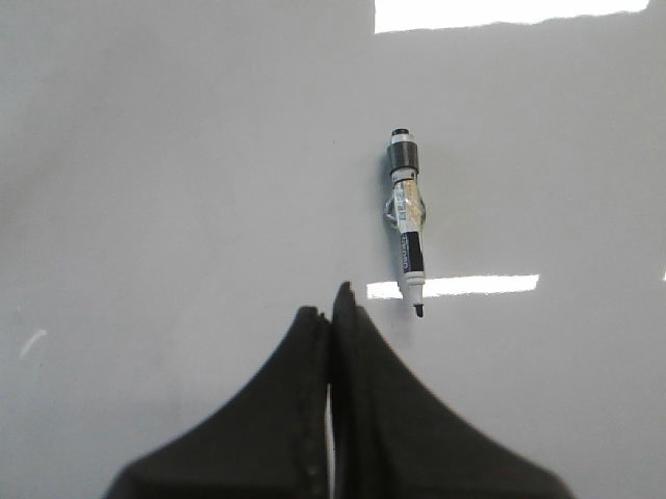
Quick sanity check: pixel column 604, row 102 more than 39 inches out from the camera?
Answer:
no
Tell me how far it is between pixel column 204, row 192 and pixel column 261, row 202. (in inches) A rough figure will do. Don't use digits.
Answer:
two inches
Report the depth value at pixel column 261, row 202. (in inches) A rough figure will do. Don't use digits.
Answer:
fifteen inches
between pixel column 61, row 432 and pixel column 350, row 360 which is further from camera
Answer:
pixel column 61, row 432
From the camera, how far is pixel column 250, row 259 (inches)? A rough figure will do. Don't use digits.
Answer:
fifteen inches
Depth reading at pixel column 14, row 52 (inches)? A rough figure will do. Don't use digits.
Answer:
sixteen inches
